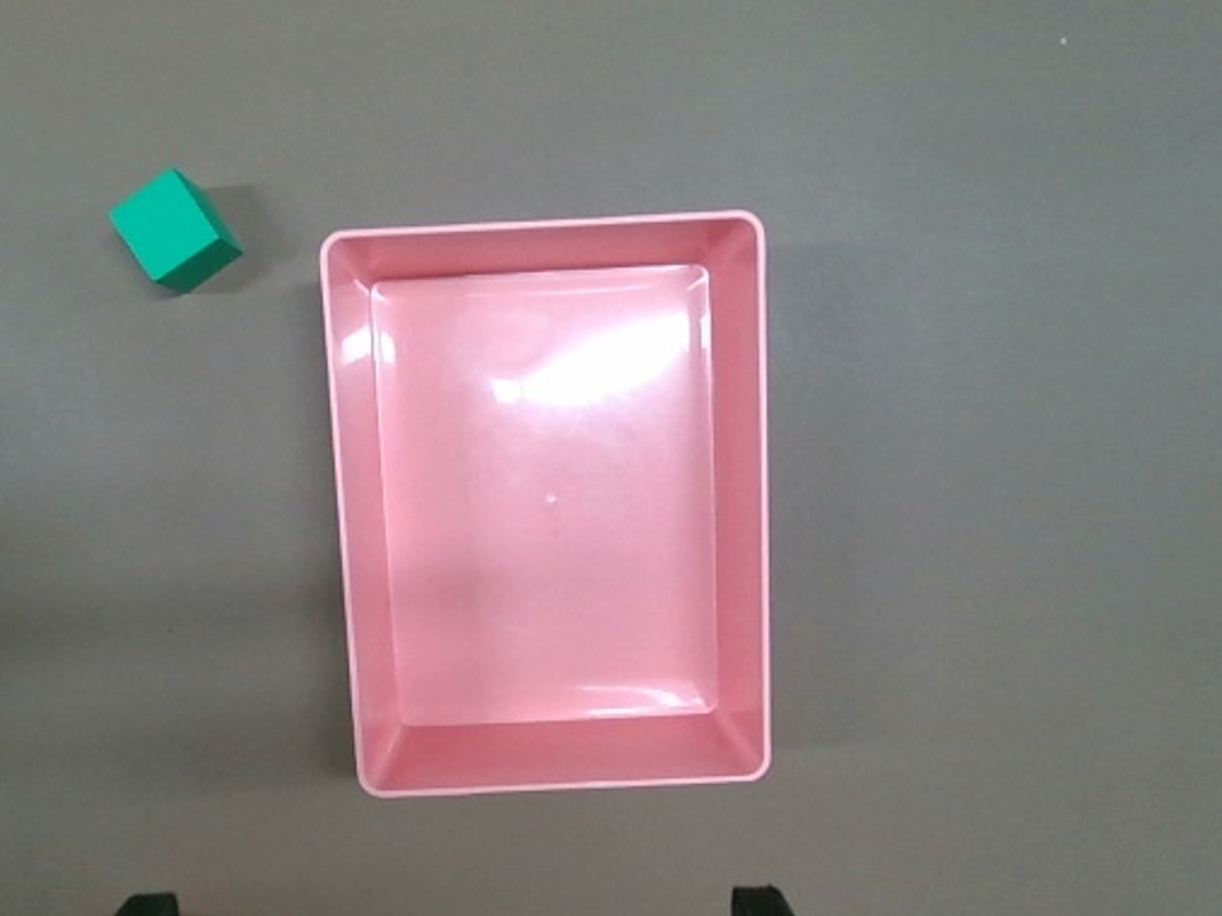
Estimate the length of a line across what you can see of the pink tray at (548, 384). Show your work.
Physical size ≈ 32.8 cm
Opposite edges: (540, 221), (568, 787)
Size in the image = sqrt((568 - 540)^2 + (787 - 221)^2) = 567 px
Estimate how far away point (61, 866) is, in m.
0.665
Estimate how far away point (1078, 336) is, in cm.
59.8
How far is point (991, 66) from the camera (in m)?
0.575
